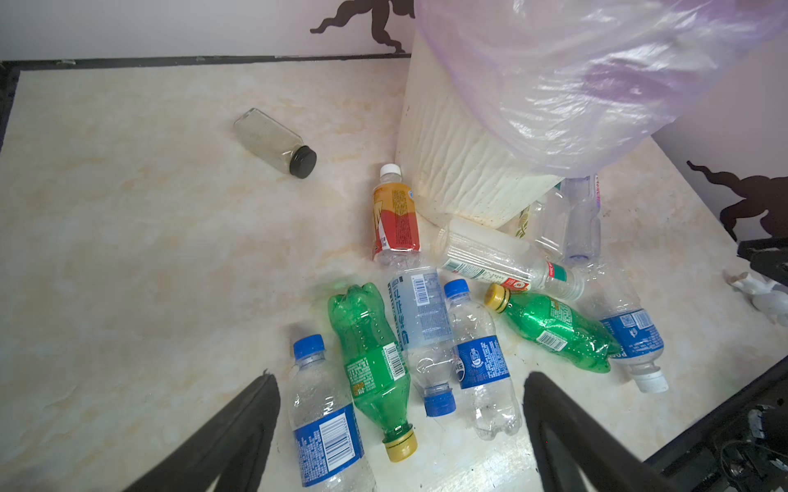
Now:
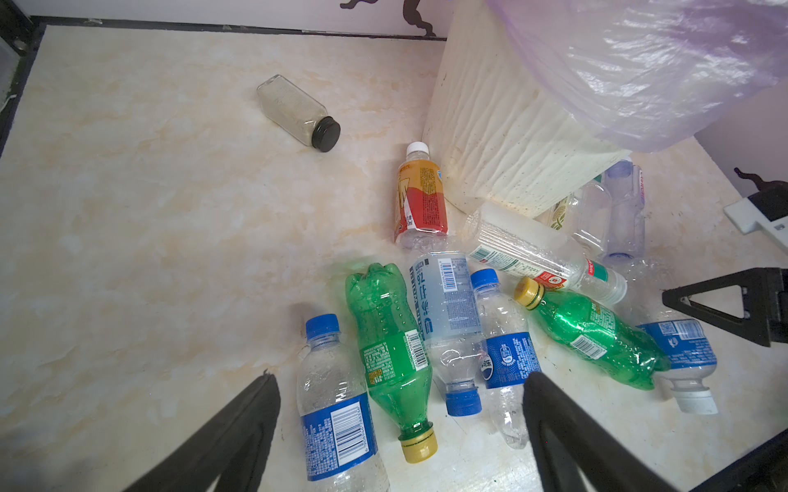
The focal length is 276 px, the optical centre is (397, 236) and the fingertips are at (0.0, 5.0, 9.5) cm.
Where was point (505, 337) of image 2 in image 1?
[474, 342]
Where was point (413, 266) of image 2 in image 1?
[390, 283]
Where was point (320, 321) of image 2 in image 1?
[306, 342]
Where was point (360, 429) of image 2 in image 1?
[346, 437]
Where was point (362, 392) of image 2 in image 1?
[347, 403]
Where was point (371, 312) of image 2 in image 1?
[352, 331]
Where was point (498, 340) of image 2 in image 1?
[468, 345]
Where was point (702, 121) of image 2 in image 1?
[621, 151]
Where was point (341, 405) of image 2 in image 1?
[328, 417]
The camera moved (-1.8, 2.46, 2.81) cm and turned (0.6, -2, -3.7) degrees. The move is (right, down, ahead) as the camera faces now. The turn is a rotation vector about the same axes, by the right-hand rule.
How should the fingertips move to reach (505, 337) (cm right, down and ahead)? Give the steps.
Same point in image 1: (474, 342)
Lens distortion: small
Corrected for the turn = (474, 342) rotated by (-0.6, 2, 3.7) degrees = (478, 352)
Shift in x = 478 - 505 = -27 px
Pixels from centre = 478 - 397 = 81 px
Depth = (focal length * move right - pixels from centre * move ahead) / shift = (276 * (-1.8) - 81 * 2.81) / (-27) = (-496.8 - 227.61) / (-27) = -724.41 / (-27) = 26.8 cm
Right of the camera ≈ 10.5 cm
Down from the camera ≈ 9.2 cm
Offset = (right, down, depth) - fingertips = (10.5, 9.2, 26.8) - (0.0, 5.0, 9.5) = (10.5, 4.2, 17.3) cm
Between the fingers? no
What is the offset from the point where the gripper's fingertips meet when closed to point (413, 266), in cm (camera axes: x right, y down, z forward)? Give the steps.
Same point in image 1: (390, 283)
Lens distortion: small, but non-square pixels can throw off triangulation
Depth by eye ≈ 29.5 cm
Right of the camera ≈ 1.8 cm
Down from the camera ≈ 3.0 cm
Offset = (right, down, depth) - fingertips = (1.8, 3.0, 29.5) - (0.0, 5.0, 9.5) = (1.8, -2.0, 20.0) cm
Between the fingers? no
